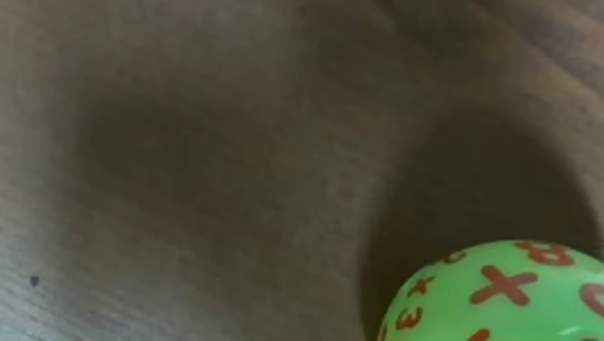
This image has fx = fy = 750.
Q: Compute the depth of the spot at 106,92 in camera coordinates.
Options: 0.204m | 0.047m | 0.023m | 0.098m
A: 0.204m
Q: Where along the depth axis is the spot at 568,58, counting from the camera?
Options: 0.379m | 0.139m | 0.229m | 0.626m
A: 0.229m
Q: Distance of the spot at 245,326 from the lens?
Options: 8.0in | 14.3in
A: 8.0in
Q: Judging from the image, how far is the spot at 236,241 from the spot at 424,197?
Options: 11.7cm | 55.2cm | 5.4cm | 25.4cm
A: 5.4cm
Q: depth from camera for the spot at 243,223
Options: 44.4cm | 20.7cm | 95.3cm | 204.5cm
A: 20.7cm
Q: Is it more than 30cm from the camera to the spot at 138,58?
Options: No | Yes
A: No
